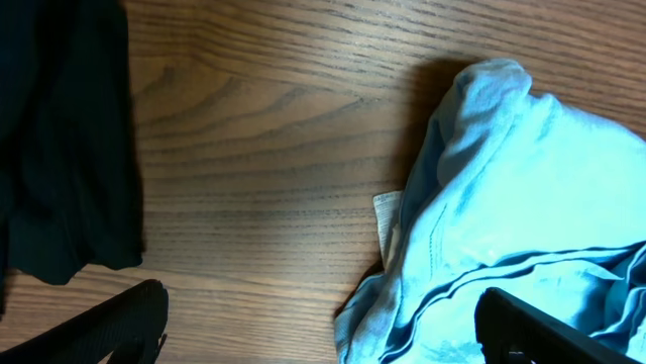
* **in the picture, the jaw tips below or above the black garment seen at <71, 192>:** Below
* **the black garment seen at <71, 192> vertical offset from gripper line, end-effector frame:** 0.002 m up
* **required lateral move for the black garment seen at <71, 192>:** Left
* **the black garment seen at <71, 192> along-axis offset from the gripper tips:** 0.062 m
